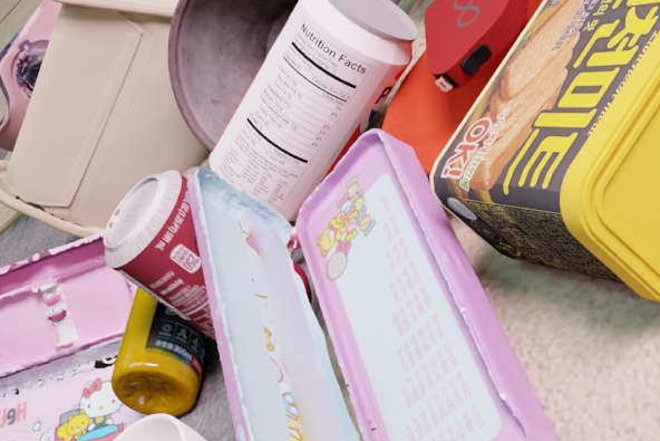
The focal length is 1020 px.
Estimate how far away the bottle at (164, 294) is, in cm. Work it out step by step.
Opposite edges: (151, 175), (165, 414)
Actual span ≈ 15.6 cm
Span in the image = √((165 − 151)² + (414 − 175)²) = 239 px
Depth = focal length × actual span ÷ span in the image = 1020 × 15.6 ÷ 239 = 66.6 cm
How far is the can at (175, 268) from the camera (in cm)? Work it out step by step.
Opposite edges: (103, 241), (289, 226)
Actual span ≈ 10.4 cm
Span in the image = √((289 − 103)² + (241 − 226)²) = 187 px
Depth = focal length × actual span ÷ span in the image = 1020 × 10.4 ÷ 187 = 56.7 cm
